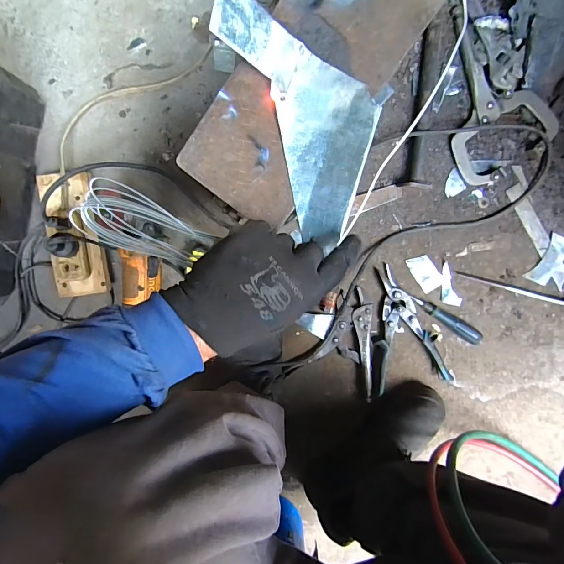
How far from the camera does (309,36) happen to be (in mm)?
336

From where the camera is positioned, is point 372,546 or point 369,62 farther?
point 372,546

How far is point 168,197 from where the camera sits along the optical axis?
622 mm

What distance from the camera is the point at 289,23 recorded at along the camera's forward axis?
33.8 cm

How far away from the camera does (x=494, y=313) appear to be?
0.635 m

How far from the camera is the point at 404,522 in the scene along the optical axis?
0.454m

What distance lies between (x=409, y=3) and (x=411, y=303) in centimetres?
42.3

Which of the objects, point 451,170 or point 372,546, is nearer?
point 372,546

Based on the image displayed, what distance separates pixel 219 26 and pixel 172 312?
0.242 metres

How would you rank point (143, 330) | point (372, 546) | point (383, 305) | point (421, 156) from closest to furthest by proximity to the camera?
point (143, 330)
point (372, 546)
point (421, 156)
point (383, 305)

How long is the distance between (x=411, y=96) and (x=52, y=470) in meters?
0.648

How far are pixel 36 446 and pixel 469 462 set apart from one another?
74.7 cm

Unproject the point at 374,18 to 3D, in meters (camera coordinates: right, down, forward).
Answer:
(0.087, -0.246, 0.332)

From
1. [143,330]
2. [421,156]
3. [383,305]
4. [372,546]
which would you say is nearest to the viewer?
[143,330]

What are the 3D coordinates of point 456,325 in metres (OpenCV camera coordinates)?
(0.312, 0.078, 0.611)

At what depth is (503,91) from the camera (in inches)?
21.81

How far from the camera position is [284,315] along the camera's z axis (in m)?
0.278

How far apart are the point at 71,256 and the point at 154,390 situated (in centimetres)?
41.2

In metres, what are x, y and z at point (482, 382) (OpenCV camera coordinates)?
(0.383, 0.192, 0.653)

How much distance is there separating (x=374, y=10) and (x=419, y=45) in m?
0.290

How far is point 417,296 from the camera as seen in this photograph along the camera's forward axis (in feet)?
2.057

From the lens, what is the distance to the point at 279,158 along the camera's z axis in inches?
13.86

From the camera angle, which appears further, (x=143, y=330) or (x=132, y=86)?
(x=132, y=86)
